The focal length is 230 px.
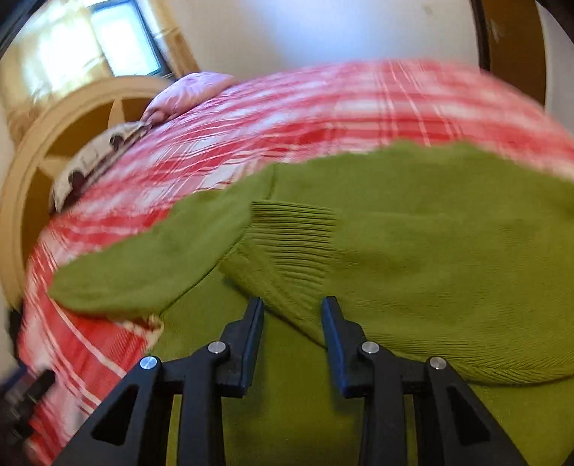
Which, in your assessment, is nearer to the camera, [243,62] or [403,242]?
[403,242]

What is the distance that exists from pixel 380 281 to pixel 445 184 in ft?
0.35

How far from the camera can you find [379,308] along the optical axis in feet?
0.36

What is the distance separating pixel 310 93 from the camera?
45.7cm

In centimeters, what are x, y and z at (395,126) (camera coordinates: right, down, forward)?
(13.7, -13.7, 24.9)

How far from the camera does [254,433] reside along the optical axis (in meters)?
0.08

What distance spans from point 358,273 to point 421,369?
0.07 metres

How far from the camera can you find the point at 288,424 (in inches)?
3.21

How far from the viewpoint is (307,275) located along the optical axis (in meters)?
0.13

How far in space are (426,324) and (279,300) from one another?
0.08 meters

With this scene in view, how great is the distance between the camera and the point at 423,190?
154 millimetres

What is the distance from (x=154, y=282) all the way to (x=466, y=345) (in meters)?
0.22

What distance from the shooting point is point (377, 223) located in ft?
0.46

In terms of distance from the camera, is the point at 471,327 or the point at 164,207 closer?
the point at 471,327

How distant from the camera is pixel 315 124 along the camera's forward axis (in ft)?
0.99

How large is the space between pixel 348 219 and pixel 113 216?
422 millimetres

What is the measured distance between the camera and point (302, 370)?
100mm

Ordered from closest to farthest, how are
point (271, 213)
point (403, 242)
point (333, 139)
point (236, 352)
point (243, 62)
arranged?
point (236, 352) → point (403, 242) → point (271, 213) → point (333, 139) → point (243, 62)

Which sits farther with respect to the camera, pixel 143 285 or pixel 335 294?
pixel 143 285

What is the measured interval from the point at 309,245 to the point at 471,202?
128 mm

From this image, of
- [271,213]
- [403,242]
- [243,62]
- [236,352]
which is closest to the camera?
[236,352]

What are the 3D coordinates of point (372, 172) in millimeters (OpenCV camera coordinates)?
(73, -52, 184)

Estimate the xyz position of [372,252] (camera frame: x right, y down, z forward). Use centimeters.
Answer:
(4.9, 1.1, 12.5)
